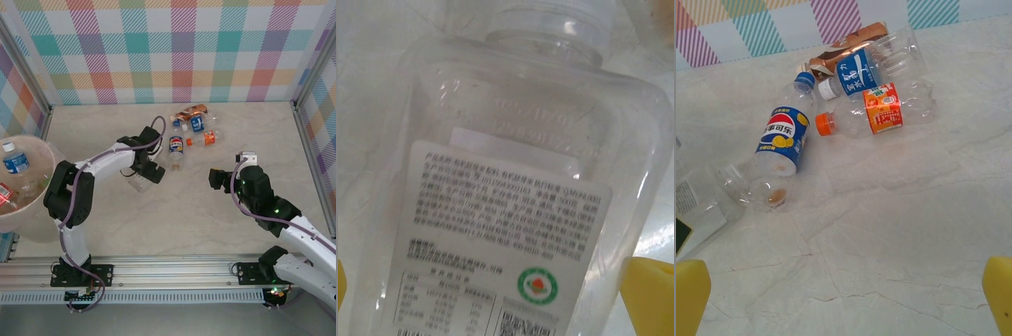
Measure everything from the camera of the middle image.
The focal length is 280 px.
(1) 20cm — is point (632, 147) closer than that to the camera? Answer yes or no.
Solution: yes
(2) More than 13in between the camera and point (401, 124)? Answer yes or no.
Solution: no
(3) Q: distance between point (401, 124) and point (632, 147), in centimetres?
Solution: Straight-line distance, point (401, 124) to point (632, 147): 10.9cm.
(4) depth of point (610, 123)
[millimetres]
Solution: The depth of point (610, 123) is 127mm.
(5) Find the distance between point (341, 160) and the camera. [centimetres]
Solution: Point (341, 160) is at a depth of 13.5cm.
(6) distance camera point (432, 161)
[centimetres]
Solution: Looking through the camera, point (432, 161) is about 8.1cm away.
